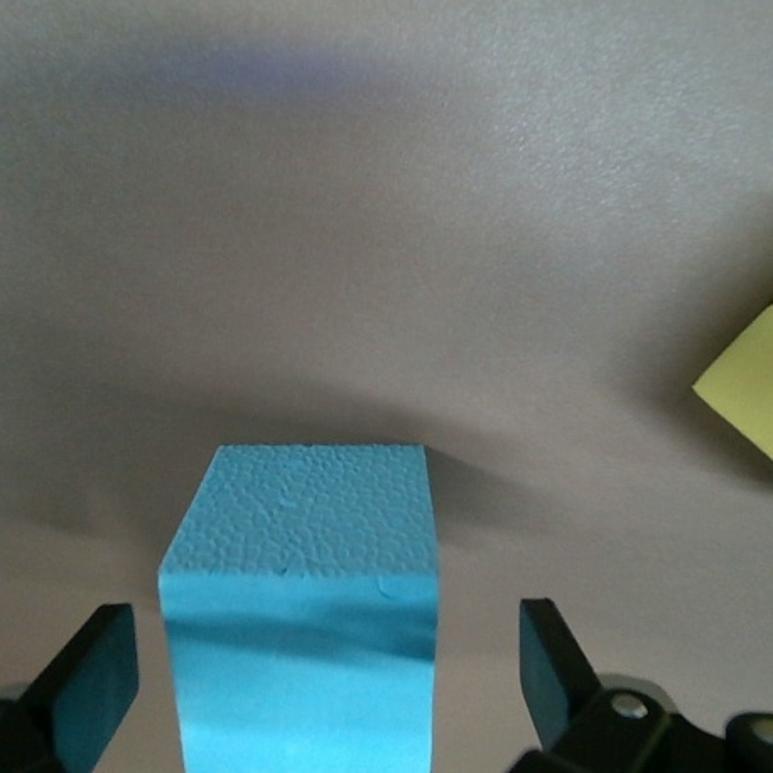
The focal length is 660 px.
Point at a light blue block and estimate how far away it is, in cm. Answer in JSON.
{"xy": [297, 578], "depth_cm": 13.3}
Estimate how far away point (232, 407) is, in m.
0.183
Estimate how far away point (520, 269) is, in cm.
16.9
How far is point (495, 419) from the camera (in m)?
0.184
